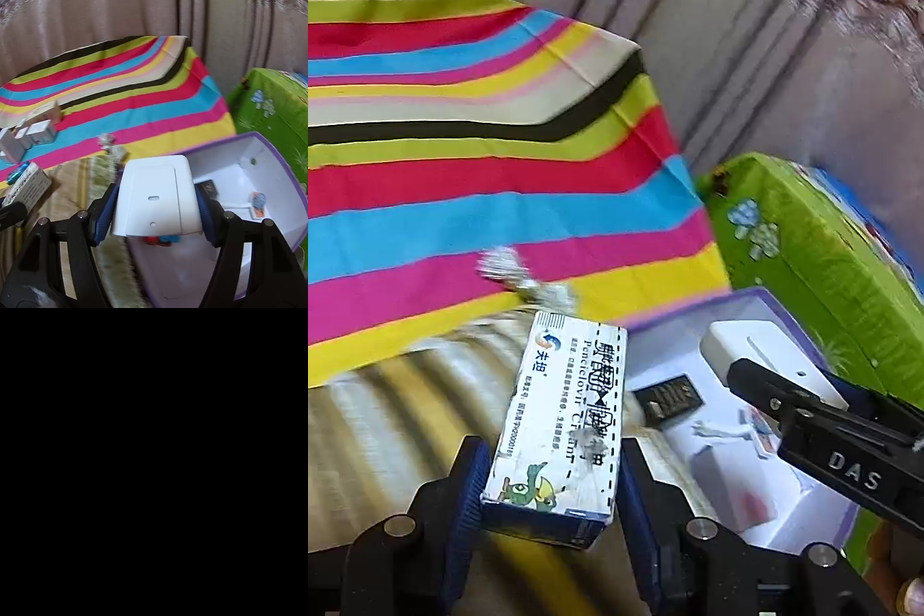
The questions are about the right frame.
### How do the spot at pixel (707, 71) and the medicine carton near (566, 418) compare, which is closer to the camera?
the medicine carton near (566, 418)

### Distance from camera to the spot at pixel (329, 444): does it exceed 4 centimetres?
yes

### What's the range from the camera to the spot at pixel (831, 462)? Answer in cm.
12.4 centimetres

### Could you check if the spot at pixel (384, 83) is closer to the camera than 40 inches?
yes

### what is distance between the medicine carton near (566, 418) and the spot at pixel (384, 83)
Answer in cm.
51.7 centimetres

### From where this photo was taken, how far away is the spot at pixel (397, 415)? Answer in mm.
119 millimetres

